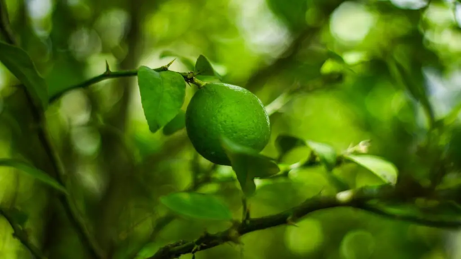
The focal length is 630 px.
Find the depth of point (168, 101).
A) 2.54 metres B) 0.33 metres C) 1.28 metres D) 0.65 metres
B) 0.33 metres
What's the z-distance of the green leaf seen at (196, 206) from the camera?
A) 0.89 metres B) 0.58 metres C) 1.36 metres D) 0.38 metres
D) 0.38 metres
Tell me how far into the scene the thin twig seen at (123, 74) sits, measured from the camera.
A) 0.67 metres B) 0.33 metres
B) 0.33 metres
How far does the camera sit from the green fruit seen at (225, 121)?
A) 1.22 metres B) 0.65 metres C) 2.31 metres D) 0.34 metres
D) 0.34 metres
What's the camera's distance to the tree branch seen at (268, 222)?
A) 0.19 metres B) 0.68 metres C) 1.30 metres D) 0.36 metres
D) 0.36 metres
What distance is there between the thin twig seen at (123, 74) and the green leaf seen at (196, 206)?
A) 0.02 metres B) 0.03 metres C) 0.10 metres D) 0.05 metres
C) 0.10 metres
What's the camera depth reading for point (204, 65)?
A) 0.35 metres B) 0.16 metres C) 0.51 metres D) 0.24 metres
A) 0.35 metres
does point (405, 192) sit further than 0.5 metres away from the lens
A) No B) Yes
A) No
